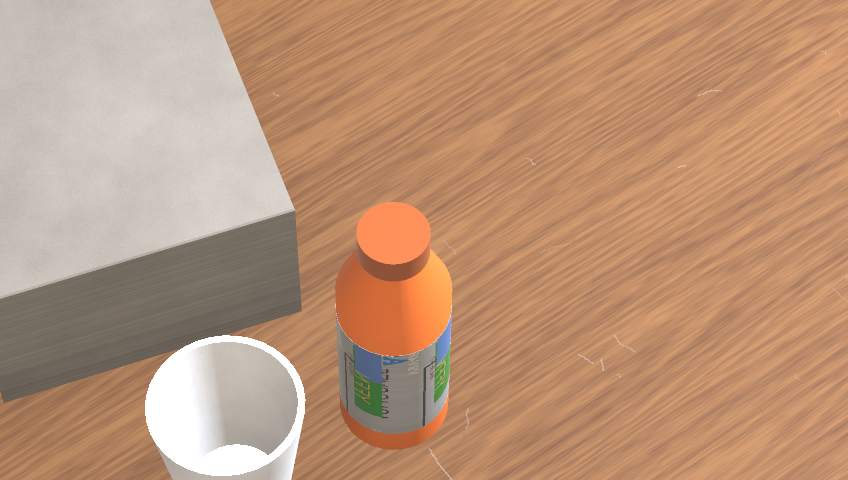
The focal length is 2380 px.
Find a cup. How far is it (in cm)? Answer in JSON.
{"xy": [226, 411], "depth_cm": 103.9}
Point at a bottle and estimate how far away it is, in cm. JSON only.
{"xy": [393, 330], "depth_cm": 97.8}
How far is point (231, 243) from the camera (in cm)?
103.2
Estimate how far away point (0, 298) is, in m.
1.00
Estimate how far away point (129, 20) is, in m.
1.08
